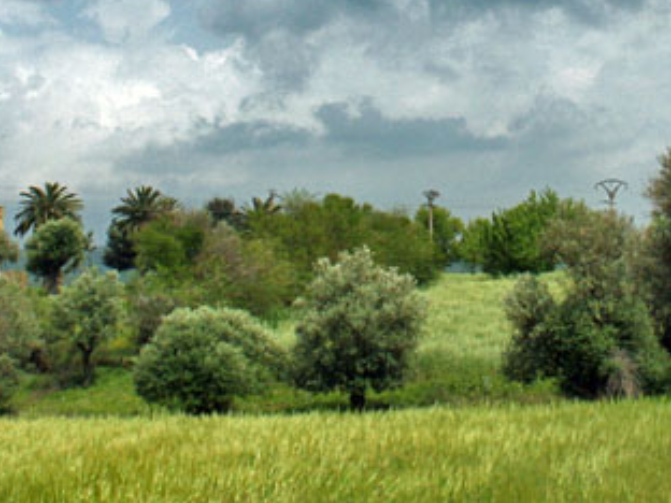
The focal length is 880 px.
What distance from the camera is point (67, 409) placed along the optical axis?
4553 cm

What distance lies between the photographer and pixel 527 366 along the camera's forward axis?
95.1 ft

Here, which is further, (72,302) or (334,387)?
(72,302)

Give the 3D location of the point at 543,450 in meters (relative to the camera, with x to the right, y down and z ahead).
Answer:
(1.91, 1.82, 7.88)

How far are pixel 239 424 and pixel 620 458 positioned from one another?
576 cm

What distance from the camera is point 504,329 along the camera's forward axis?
4376 cm

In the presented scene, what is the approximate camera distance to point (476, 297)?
215ft

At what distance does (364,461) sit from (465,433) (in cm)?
205

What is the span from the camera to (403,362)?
107 feet

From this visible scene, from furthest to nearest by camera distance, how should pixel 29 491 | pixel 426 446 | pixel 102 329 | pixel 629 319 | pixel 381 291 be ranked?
pixel 102 329 > pixel 381 291 > pixel 629 319 > pixel 426 446 > pixel 29 491

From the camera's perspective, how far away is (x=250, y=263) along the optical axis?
6953cm

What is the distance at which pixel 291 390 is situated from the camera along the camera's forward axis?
41368 mm

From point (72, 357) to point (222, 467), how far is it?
168 feet

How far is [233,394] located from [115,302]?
20.5 m

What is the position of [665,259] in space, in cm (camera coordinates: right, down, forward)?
(987, 23, 2531)

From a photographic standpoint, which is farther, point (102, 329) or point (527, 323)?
point (102, 329)

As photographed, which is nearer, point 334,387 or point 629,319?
point 629,319

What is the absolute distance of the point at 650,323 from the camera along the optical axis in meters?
26.9

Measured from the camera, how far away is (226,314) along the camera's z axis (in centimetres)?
3784

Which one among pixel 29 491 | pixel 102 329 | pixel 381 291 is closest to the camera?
pixel 29 491

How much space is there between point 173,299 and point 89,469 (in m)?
53.3

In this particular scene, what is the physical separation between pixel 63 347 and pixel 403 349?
29.8 m

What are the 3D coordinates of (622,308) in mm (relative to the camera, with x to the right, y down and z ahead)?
(9280, 1843, 27483)
